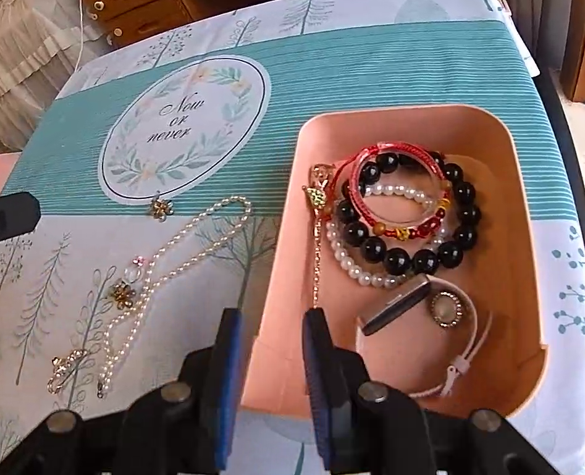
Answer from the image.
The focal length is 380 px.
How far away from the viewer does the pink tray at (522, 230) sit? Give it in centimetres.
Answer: 16.1
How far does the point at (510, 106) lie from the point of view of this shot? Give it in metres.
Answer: 0.241
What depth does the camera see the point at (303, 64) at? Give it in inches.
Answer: 13.3
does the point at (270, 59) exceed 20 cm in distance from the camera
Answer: yes
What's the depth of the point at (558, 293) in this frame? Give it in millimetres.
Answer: 174
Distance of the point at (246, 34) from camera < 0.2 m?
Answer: no
